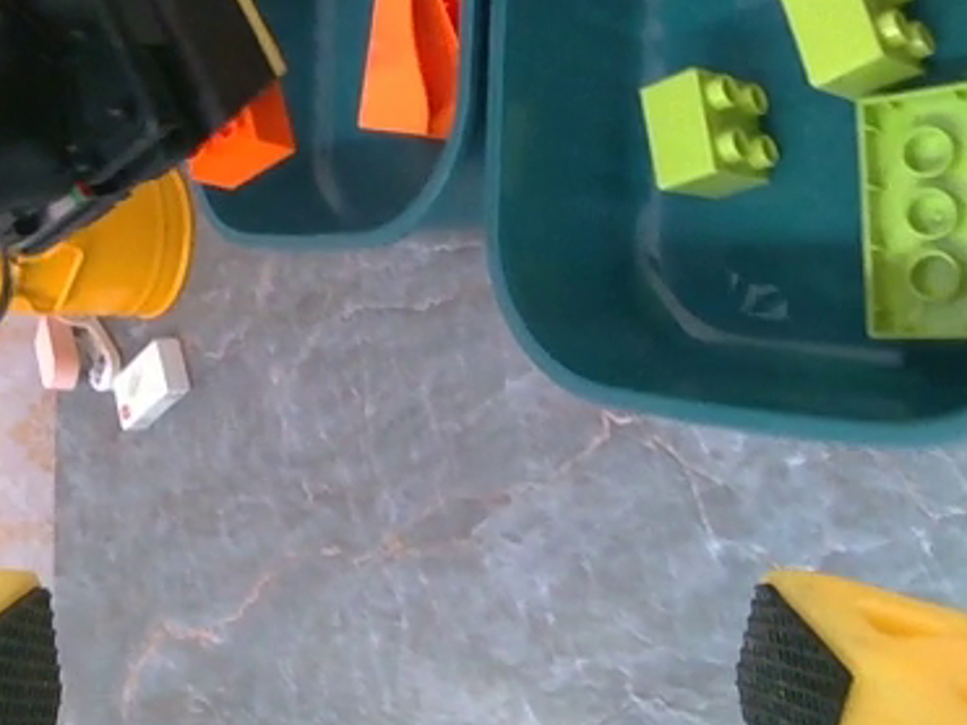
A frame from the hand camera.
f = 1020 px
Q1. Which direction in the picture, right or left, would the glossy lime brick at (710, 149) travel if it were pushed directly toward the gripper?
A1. left

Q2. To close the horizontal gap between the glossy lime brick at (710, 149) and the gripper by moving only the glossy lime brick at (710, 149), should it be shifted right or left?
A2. left

